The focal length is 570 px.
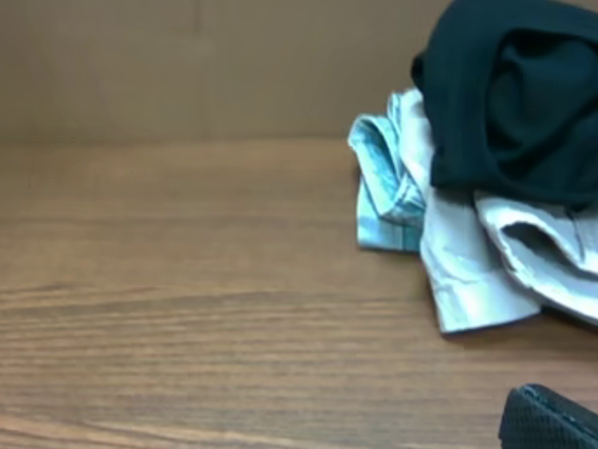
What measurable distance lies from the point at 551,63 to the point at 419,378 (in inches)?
8.22

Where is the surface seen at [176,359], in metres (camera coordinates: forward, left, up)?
(0.362, 0.080, -0.087)

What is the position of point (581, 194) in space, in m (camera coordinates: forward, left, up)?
(0.333, -0.157, 0.017)

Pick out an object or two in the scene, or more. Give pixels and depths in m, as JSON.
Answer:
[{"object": "brown wall", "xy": [122, 18], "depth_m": 0.546}, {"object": "black T-shirt", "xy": [590, 89], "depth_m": 0.357}]

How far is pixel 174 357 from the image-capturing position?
0.36 meters

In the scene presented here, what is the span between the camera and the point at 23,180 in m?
0.57

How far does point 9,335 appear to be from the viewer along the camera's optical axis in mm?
380

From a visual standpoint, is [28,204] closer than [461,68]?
No

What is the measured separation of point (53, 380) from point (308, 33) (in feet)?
1.29

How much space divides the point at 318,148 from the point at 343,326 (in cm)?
26.3

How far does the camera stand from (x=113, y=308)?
0.40 metres

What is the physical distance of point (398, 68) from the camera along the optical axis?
578mm

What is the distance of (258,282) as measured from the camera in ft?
1.39

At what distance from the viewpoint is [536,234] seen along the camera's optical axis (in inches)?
13.58

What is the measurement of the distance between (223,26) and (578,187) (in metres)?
0.36

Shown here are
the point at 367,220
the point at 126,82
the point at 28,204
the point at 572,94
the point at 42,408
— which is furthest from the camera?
the point at 126,82

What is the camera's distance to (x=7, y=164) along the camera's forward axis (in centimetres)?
59.5
